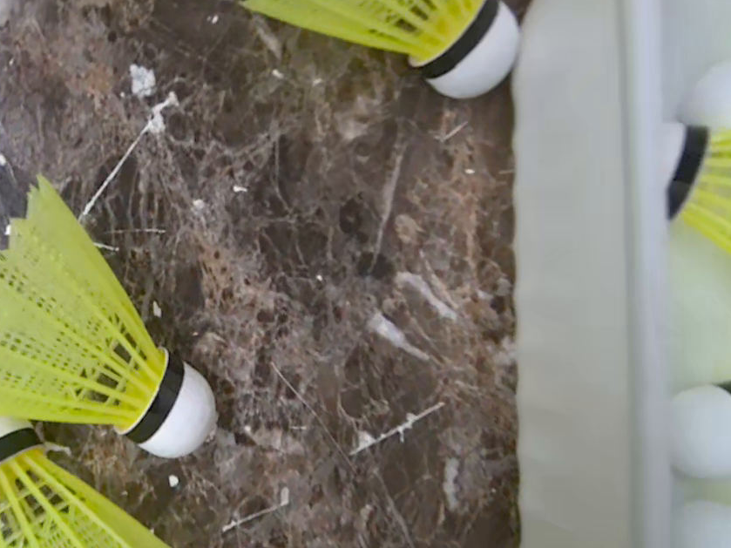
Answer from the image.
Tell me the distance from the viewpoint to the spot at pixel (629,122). 16 centimeters
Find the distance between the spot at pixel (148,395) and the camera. 15 centimeters
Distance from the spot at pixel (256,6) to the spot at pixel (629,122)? 10 centimeters
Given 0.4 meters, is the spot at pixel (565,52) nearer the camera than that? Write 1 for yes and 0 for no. 1
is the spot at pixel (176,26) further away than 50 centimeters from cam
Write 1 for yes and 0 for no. 0
